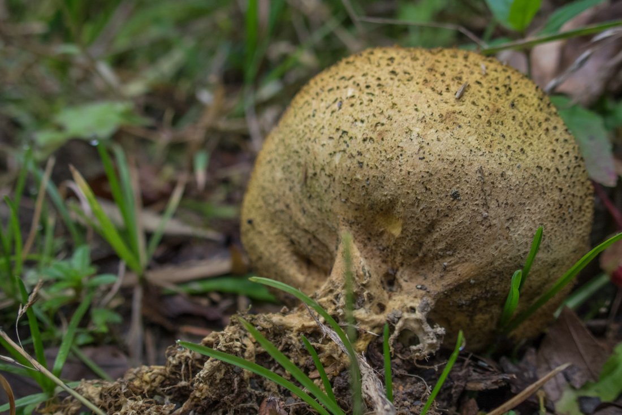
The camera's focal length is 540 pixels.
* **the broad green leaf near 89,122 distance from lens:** 0.20 m.
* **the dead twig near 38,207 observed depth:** 0.17 m.
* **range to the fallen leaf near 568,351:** 0.13 m.
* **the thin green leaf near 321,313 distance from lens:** 0.10 m.
